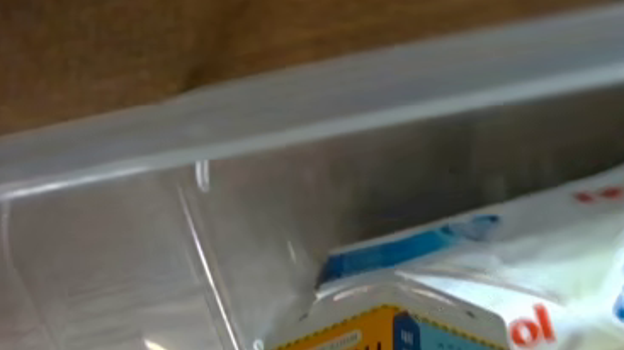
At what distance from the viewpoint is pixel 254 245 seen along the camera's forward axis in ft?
0.589

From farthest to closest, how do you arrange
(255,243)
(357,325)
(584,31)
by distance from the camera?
(255,243), (584,31), (357,325)

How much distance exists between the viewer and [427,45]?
0.495ft

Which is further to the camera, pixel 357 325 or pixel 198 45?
pixel 198 45

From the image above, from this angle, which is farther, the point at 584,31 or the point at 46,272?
the point at 46,272

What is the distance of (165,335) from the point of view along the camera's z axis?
0.196m

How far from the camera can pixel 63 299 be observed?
197mm

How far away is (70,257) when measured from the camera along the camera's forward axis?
0.191 metres

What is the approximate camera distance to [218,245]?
181 millimetres

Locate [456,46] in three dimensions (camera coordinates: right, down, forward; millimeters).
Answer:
(40, -36, 150)

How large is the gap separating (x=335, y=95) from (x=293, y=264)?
0.057 metres

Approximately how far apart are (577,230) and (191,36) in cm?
11.5

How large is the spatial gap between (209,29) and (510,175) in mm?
96

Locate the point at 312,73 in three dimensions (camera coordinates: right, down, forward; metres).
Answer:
(0.001, -0.028, 0.159)

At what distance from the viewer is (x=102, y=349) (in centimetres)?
20.2

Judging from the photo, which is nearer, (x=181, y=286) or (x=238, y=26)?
(x=238, y=26)

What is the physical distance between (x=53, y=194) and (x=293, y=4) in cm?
9.6

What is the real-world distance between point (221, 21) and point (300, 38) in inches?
0.85

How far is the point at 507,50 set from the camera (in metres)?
0.148

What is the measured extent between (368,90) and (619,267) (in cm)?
8.2

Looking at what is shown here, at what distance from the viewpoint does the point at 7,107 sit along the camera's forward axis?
0.176 meters

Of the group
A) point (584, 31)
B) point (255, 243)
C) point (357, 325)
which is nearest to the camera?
point (357, 325)

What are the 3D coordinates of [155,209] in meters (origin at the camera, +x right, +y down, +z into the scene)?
(-0.048, 0.011, 0.180)
